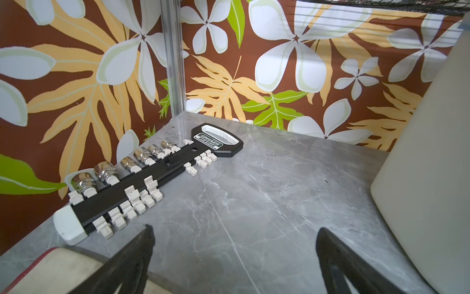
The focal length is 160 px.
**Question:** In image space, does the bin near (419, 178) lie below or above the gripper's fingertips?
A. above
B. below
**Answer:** A

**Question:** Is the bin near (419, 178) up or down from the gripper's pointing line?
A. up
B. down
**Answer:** B

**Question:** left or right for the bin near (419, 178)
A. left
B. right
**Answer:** B

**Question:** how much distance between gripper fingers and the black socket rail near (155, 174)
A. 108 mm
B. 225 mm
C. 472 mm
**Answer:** B

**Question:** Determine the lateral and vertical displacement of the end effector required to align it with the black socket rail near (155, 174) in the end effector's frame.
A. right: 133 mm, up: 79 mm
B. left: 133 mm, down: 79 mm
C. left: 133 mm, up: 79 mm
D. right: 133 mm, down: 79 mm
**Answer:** B

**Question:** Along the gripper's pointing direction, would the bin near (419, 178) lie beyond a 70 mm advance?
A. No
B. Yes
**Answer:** B

